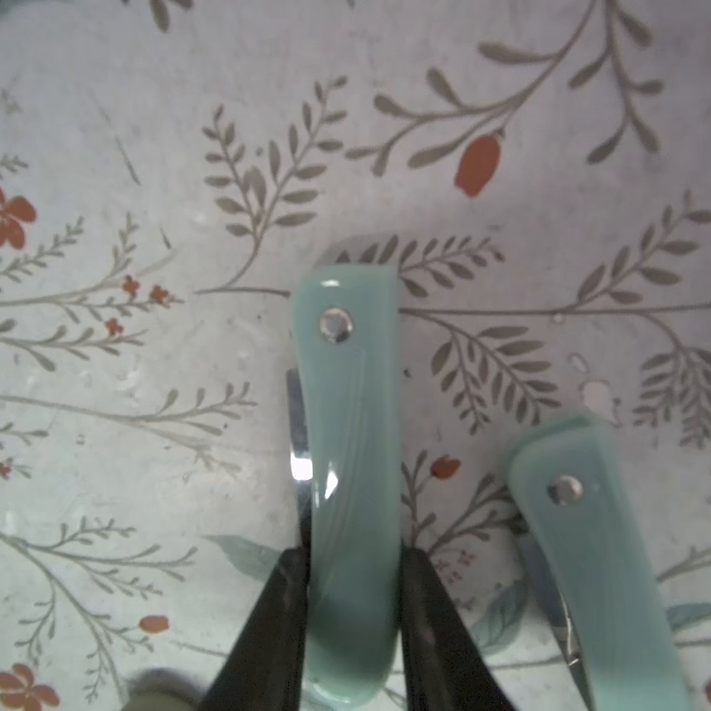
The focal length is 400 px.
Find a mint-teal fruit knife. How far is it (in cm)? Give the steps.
Pixel: (580, 546)
Endpoints: (534, 593), (646, 557)
Size in the image = √((646 − 534)² + (593 − 557)²) = 118 px
Physical size ≈ 2.5 cm
Depth = focal length × physical size / size in the image = 400 × 2.5 / 118 = 8.5 cm
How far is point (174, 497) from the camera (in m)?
0.100
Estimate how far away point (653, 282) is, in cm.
8.2
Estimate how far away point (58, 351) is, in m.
0.094
